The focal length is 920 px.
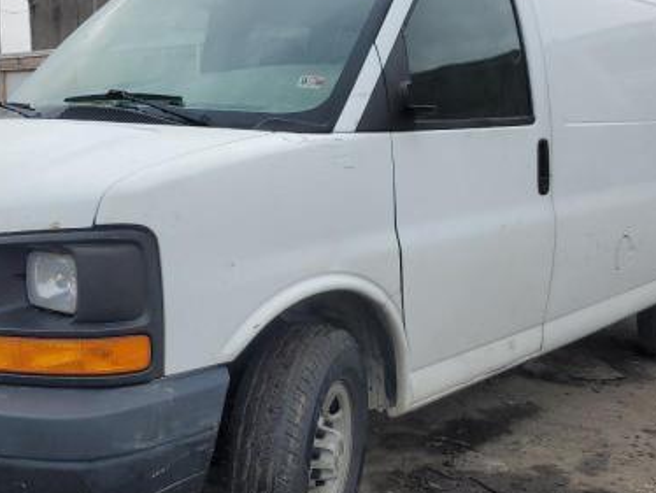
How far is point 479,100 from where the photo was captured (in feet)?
11.6

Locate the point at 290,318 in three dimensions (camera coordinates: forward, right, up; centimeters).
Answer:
(283, -12, -22)

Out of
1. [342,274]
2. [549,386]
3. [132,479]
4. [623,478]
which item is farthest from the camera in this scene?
[549,386]

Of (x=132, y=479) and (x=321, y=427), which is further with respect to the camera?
(x=321, y=427)

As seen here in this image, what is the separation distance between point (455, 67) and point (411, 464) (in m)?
1.69

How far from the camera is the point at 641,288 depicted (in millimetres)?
4952

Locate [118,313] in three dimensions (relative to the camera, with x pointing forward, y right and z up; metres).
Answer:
(2.27, -0.52, -0.17)

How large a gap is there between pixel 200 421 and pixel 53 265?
0.55m

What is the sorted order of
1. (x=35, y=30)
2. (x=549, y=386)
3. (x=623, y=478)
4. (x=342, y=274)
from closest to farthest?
1. (x=342, y=274)
2. (x=623, y=478)
3. (x=549, y=386)
4. (x=35, y=30)

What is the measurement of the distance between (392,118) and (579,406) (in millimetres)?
2521

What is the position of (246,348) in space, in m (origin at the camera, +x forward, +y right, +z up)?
(2.66, -0.24, -0.29)

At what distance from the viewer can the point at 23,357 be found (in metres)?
2.28

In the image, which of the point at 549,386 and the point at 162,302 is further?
the point at 549,386

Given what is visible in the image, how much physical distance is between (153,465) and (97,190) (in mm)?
703

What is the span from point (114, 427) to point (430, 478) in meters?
1.96

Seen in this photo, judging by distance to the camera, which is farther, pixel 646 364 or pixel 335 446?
pixel 646 364

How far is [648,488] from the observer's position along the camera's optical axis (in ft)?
12.7

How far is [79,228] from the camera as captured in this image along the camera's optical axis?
2.23m

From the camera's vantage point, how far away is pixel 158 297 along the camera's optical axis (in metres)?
2.30

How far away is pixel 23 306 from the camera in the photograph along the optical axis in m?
2.31

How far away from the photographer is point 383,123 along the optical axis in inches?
119

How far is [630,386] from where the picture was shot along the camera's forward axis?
5299mm

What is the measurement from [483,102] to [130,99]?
4.36 feet
